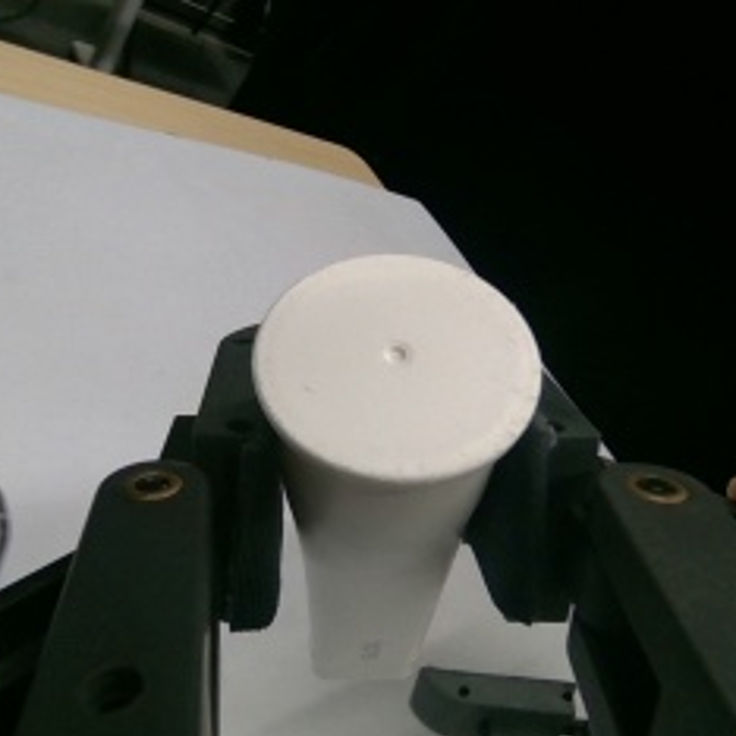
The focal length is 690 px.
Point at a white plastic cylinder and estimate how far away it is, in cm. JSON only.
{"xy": [397, 369], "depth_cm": 8.2}
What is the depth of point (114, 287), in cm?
32.9
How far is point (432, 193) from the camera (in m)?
1.11
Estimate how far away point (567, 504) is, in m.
0.08
